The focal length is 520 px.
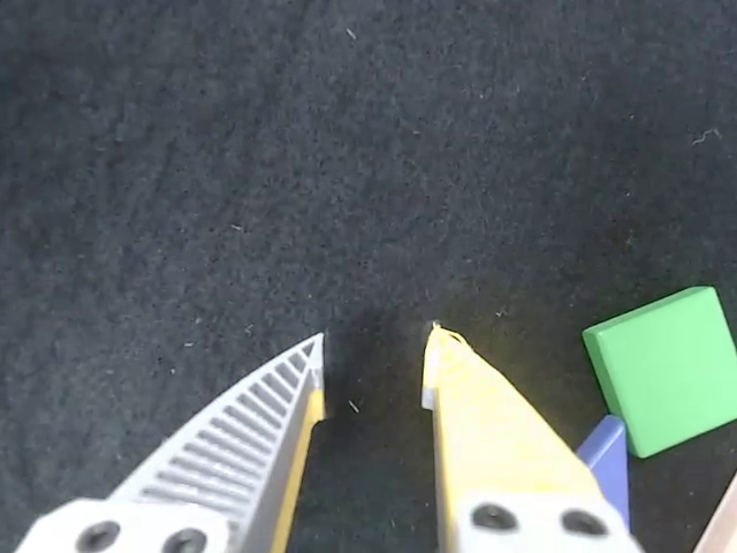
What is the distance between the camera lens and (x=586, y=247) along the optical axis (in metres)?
0.139

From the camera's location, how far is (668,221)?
14.1cm

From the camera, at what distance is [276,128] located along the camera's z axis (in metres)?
0.134

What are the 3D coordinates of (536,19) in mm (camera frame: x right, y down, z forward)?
(48, -66, 139)

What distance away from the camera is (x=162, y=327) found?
132 mm

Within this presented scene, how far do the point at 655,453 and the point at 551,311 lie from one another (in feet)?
0.156

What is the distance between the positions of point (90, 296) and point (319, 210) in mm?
61

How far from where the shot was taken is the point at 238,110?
0.134 m

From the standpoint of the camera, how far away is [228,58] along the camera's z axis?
134mm

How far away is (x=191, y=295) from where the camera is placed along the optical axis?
0.132 m

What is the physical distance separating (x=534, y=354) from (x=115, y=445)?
0.357 ft

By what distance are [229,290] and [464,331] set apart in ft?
0.201

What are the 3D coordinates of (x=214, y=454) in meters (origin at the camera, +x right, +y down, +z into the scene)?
(-0.024, 0.031, 0.088)

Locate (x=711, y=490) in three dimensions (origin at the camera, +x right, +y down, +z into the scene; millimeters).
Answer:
(96, 60, 141)

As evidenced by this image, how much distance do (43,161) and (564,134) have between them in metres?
0.133

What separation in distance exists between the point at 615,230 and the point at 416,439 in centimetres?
7.6

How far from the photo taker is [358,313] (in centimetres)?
13.5

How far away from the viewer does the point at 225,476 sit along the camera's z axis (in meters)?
0.084
